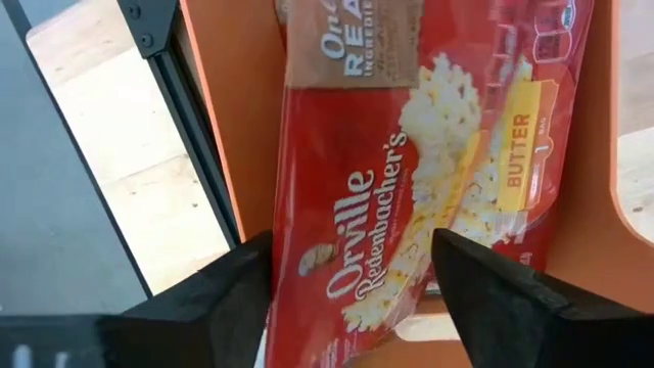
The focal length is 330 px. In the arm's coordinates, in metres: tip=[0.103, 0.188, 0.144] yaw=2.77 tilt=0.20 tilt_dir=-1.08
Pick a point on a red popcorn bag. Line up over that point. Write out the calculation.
Red popcorn bag: at (410, 194)
Going straight down, the gripper lands at: (360, 244)
Offset right in the picture: about 0.017 m
Offset up in the picture: about 0.013 m
Picture right, in the arm's axes = (cos(yaw), sin(yaw)) = (cos(2.77), sin(2.77)) = (-0.932, 0.363)
Picture up, in the arm's axes = (-sin(yaw), cos(yaw)) = (-0.363, -0.932)
Move = offset right * picture right + offset up * picture up = 0.017 * (-0.932, 0.363) + 0.013 * (-0.363, -0.932) = (-0.021, -0.006) m
New position = tip + move = (0.103, 0.188) + (-0.021, -0.006) = (0.082, 0.182) m
Length of the move = sqrt((-0.021)^2 + (-0.006)^2) = 0.022 m
Lined up to begin with (within 0.02 m)? 0.022 >= 0.02, so no
